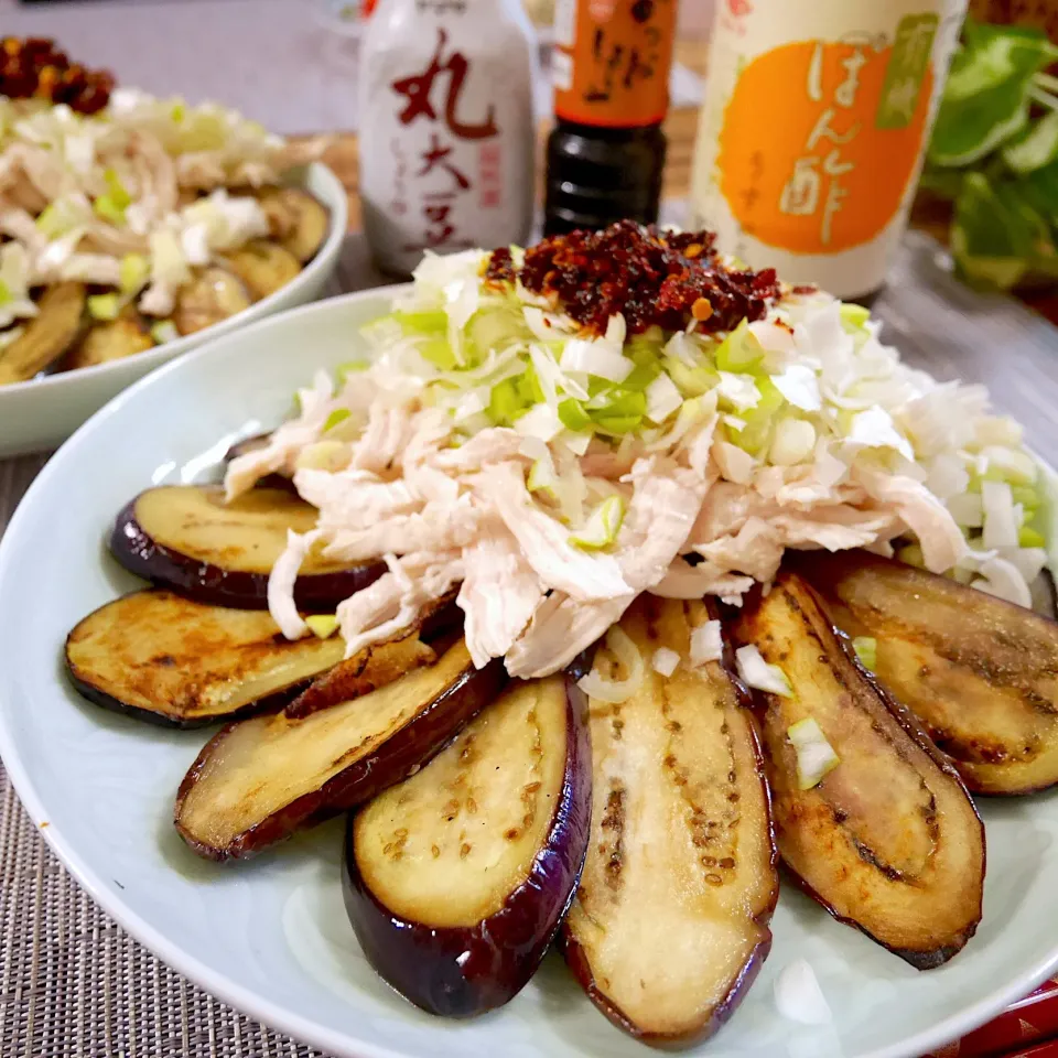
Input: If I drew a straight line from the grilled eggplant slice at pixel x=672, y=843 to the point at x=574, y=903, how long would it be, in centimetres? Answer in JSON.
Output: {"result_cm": 2.3}
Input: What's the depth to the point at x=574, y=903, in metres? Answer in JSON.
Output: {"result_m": 0.260}
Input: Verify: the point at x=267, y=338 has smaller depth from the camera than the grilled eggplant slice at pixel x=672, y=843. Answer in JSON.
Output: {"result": false}
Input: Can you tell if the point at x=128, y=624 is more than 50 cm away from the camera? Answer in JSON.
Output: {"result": false}
